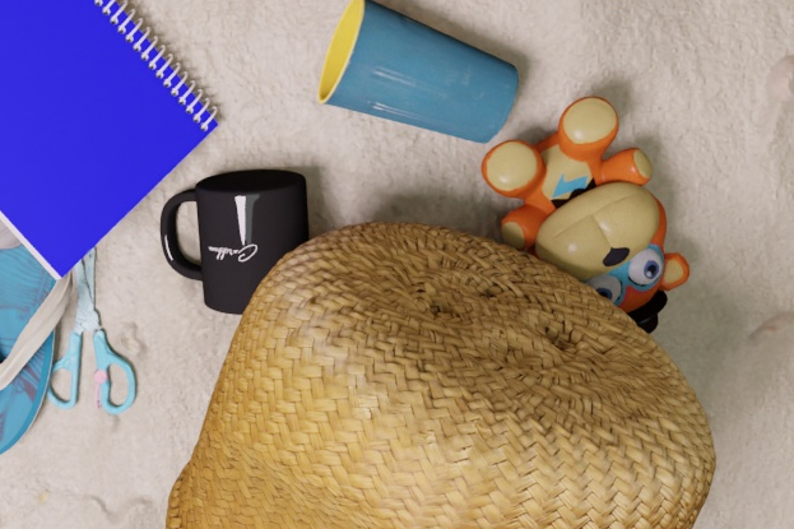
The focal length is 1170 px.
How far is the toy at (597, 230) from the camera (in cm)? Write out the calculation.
Edge pixels: (541, 141), (649, 333)
Physical size parallel to the image plane: about 15.5 cm
Size in pixels = sqrt((649 - 541)^2 + (333 - 141)^2) = 220 px
Distance from the camera = focal length * physical size / size in pixels = 1170 * 15.5 / 220 = 82.4 cm
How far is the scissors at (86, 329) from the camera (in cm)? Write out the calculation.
Edge pixels: (94, 249), (60, 408)
Physical size parallel to the image plane: about 12.4 cm
Size in pixels = sqrt((94 - 60)^2 + (408 - 249)^2) = 163 px
Distance from the camera = focal length * physical size / size in pixels = 1170 * 12.4 / 163 = 89.0 cm
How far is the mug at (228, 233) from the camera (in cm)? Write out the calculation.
Edge pixels: (160, 236), (310, 236)
Physical size parallel to the image plane: about 10.7 cm
Size in pixels = 310 - 160 = 150 px
Distance from the camera = focal length * physical size / size in pixels = 1170 * 10.7 / 150 = 83.5 cm
